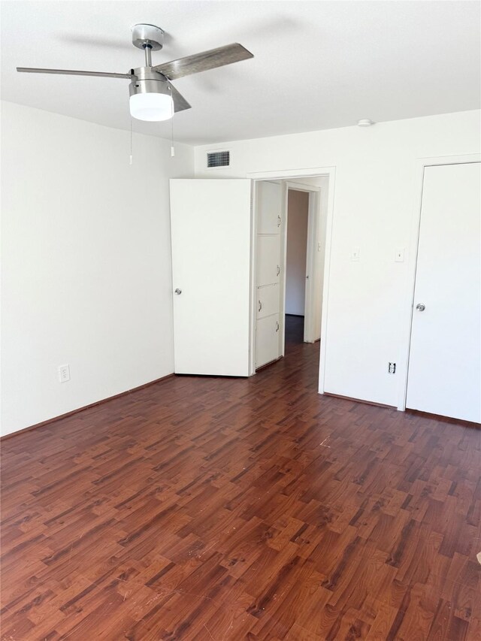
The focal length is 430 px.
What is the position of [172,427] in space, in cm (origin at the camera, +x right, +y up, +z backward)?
(-55, -86, -346)

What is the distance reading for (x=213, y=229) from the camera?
4430 millimetres

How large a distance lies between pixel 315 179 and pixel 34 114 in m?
3.76

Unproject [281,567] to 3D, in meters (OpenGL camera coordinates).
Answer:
(0.19, -1.15, -2.00)

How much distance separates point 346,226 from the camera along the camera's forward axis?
12.7 feet

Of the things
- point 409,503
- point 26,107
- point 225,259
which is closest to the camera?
point 409,503

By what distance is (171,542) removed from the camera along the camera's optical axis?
85.2 inches

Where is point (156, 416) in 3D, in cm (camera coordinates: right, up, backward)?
(-72, -82, -368)

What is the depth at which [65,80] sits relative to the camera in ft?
8.46

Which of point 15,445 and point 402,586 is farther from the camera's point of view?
point 15,445

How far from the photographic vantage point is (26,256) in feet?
10.6

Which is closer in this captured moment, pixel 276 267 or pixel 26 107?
pixel 26 107

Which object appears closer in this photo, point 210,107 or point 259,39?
point 259,39

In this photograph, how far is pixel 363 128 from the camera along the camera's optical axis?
3648 mm

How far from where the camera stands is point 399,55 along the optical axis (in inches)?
87.4

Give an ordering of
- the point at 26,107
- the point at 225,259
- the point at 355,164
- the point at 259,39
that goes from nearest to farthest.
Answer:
1. the point at 259,39
2. the point at 26,107
3. the point at 355,164
4. the point at 225,259

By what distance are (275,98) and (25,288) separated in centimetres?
227

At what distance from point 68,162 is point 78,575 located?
291cm

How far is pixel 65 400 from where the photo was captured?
3.65m

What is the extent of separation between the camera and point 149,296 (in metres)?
4.34

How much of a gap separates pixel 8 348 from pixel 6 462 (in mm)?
811

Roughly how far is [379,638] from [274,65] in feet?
8.92

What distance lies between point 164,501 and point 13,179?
2.46 m
